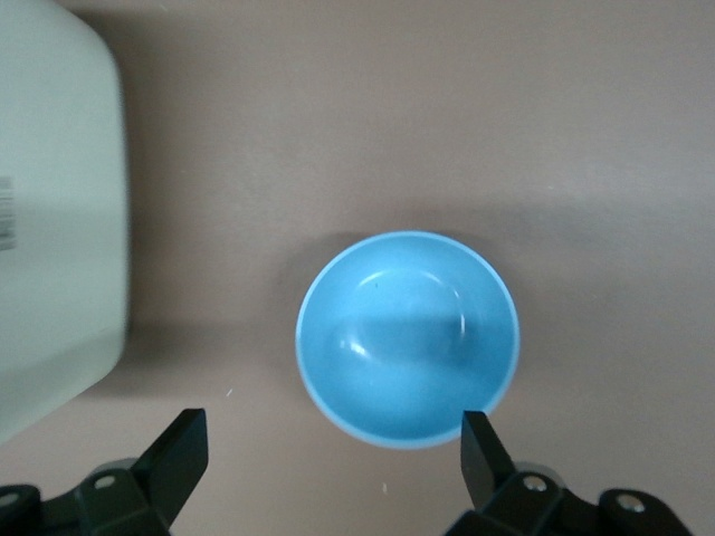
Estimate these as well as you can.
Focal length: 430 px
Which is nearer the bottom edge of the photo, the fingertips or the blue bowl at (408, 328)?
The fingertips.
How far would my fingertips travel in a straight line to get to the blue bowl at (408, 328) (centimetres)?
15.1 cm.
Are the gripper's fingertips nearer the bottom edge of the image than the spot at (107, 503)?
No.
